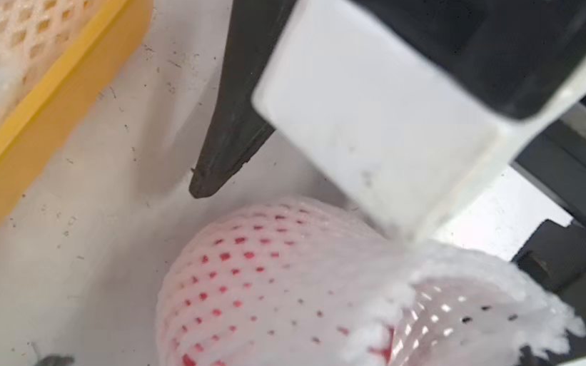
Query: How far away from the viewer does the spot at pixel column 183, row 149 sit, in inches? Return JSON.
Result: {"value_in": 8.7}
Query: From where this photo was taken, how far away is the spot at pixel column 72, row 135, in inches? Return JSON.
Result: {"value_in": 8.5}
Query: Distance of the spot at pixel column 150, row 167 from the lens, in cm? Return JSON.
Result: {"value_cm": 21.7}
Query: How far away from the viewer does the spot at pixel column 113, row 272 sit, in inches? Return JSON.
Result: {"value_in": 8.1}
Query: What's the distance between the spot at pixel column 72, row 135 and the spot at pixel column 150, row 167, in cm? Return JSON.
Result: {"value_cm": 3.7}
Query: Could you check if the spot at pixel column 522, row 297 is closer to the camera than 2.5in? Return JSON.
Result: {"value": false}
